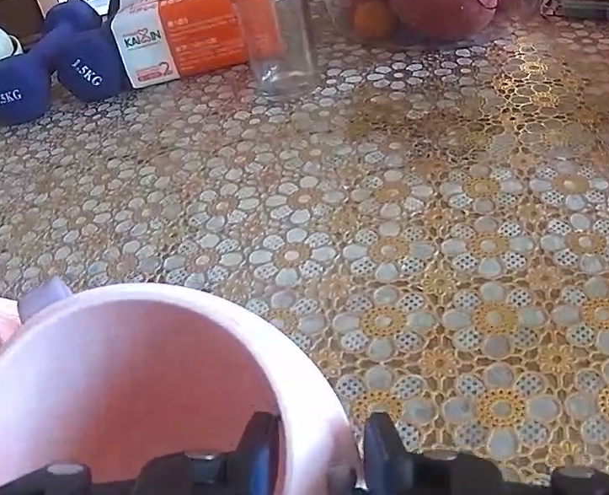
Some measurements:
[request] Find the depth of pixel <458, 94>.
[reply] about 15.9 inches
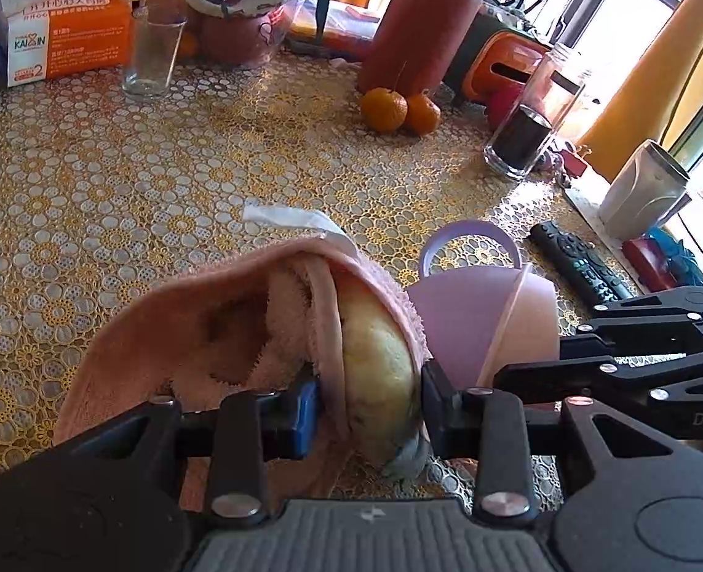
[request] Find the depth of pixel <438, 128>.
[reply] about 21.8 inches
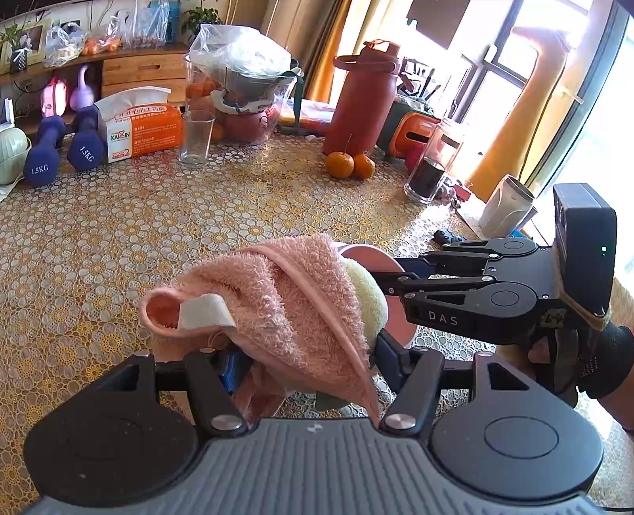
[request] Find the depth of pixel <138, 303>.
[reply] about 9.6 inches
